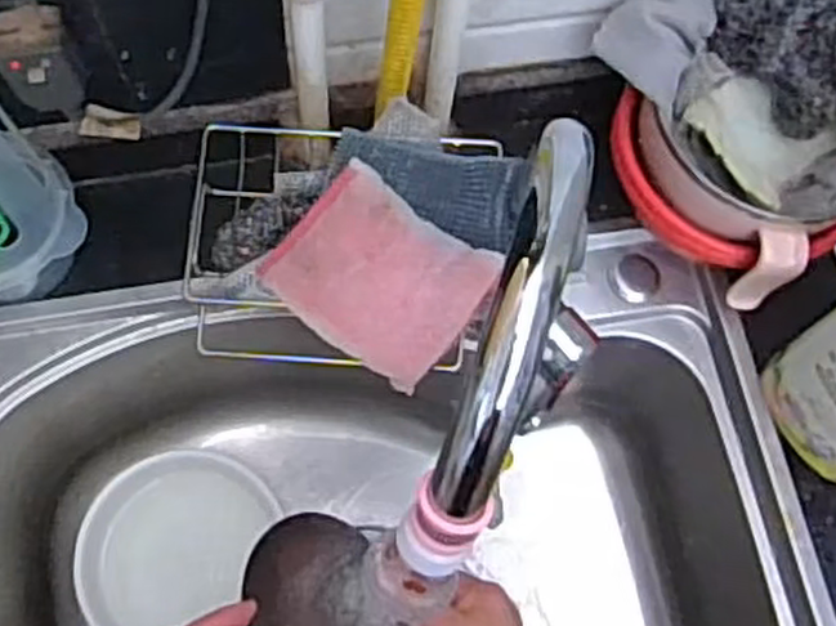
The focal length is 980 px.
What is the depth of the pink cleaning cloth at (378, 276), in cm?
53.1
